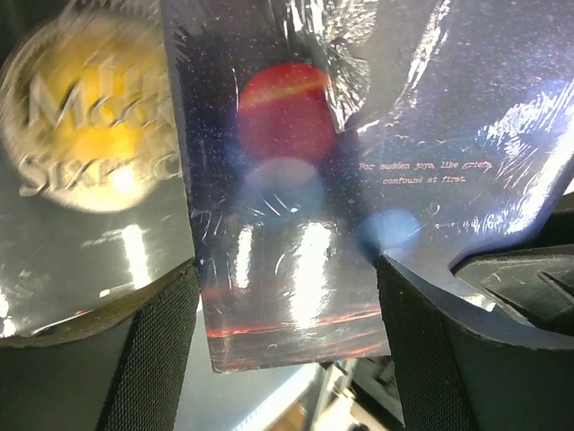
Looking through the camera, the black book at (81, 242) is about 21.4 centimeters away.
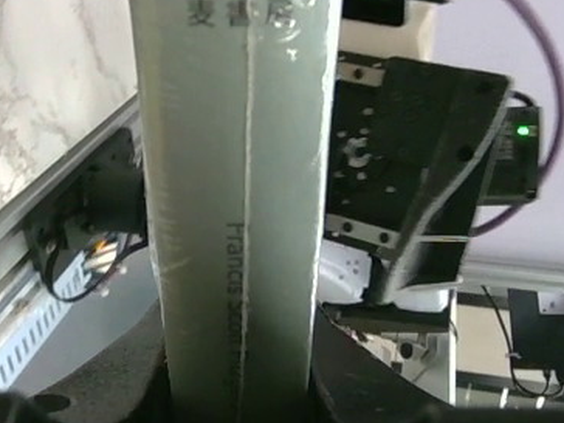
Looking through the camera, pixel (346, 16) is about 32.0 centimeters away.
